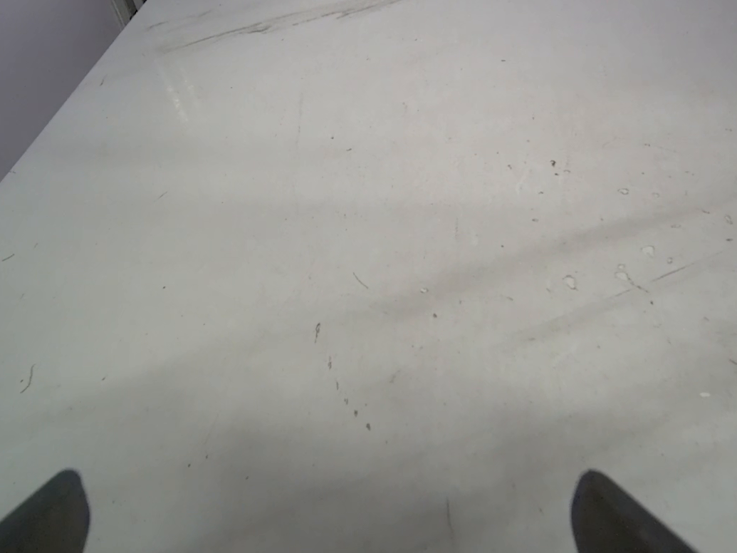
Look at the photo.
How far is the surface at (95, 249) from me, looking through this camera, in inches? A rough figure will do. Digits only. 9
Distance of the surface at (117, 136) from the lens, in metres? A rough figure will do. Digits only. 0.27
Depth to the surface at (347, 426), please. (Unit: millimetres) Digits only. 166
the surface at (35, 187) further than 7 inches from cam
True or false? true
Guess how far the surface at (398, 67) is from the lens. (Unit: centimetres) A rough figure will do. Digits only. 28
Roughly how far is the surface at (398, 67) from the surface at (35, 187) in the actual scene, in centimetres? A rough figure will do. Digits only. 22
